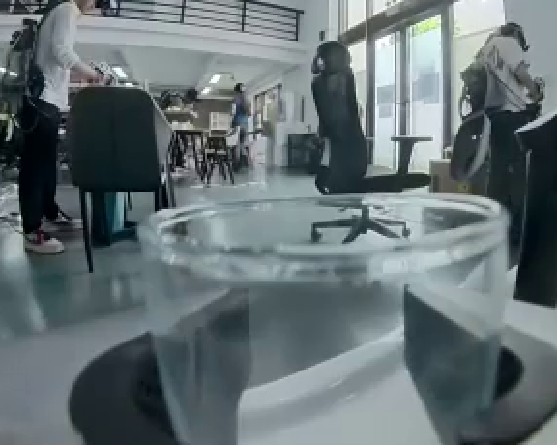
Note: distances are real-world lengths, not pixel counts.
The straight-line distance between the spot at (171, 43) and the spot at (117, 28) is 1.04 metres.
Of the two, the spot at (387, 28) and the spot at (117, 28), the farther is the spot at (117, 28).
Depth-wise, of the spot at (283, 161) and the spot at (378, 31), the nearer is the spot at (378, 31).
